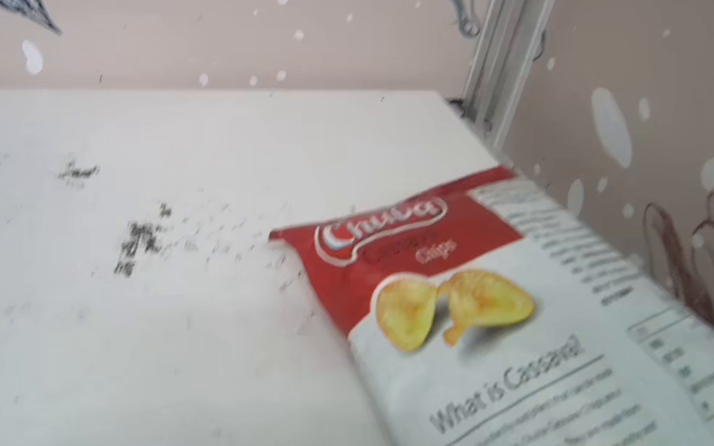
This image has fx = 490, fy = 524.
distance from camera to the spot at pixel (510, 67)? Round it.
Approximately 20in.

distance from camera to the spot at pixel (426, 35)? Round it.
Approximately 20in.

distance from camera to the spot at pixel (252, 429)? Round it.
Approximately 8in.

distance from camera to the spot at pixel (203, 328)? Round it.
Approximately 10in.

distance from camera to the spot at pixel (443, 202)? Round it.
Approximately 11in.

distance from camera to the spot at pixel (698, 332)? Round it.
Approximately 9in.

